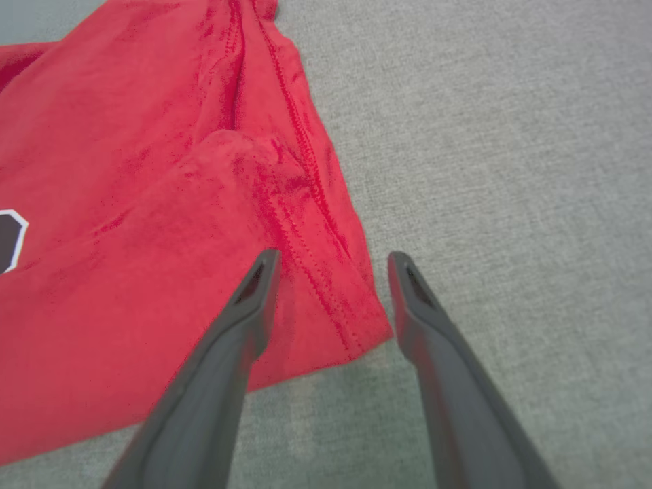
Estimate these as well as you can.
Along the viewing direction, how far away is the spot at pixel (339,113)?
I'd estimate 15 cm.
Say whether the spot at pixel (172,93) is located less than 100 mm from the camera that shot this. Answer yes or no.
No.
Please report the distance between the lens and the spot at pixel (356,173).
That's 14 cm.
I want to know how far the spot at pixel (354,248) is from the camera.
It's about 13 cm away.
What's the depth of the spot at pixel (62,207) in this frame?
Around 15 cm.
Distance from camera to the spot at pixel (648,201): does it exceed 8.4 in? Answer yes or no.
No.
